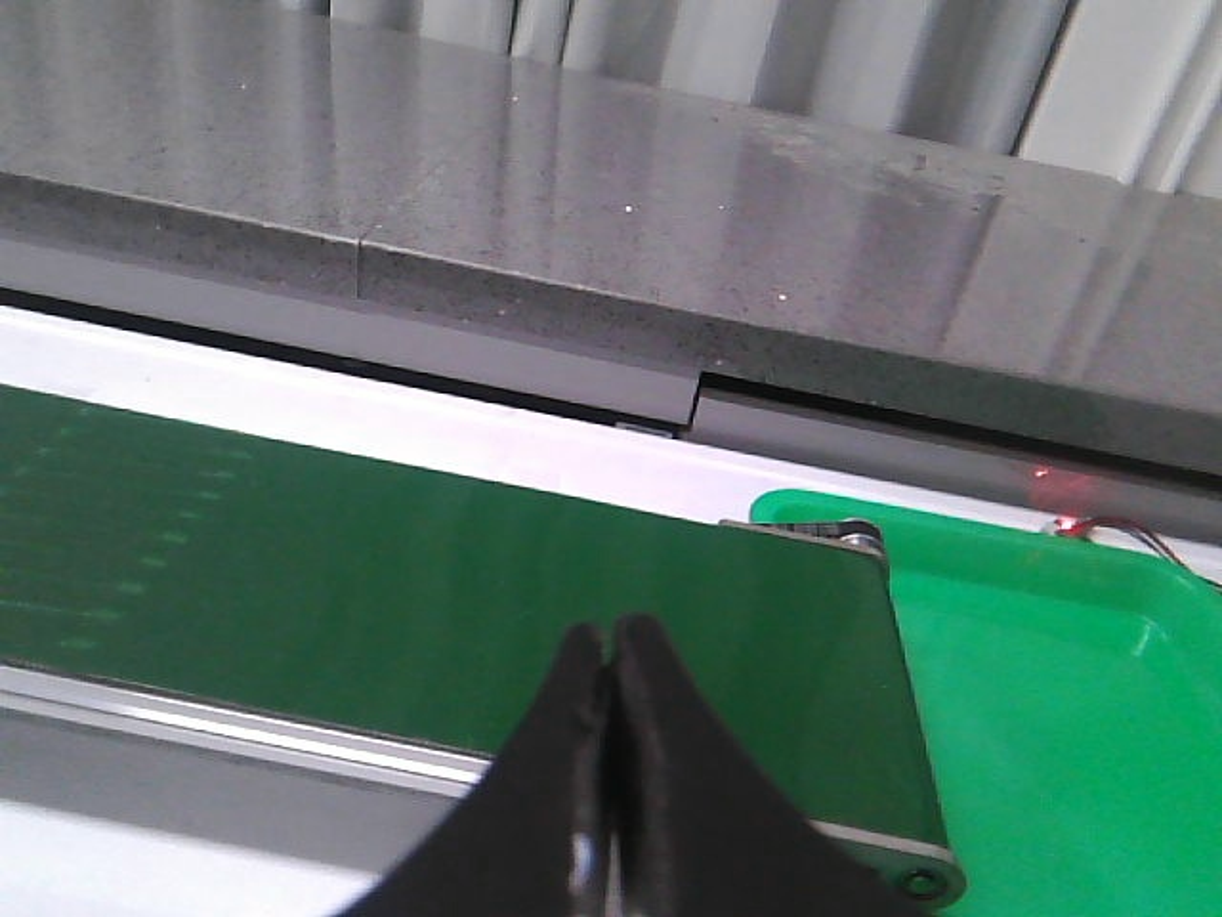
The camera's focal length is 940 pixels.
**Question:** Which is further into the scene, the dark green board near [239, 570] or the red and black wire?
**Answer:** the red and black wire

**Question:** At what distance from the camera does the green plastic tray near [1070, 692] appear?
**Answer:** 46.5 cm

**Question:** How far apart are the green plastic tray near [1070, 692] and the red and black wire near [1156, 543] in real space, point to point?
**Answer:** 17.0 cm

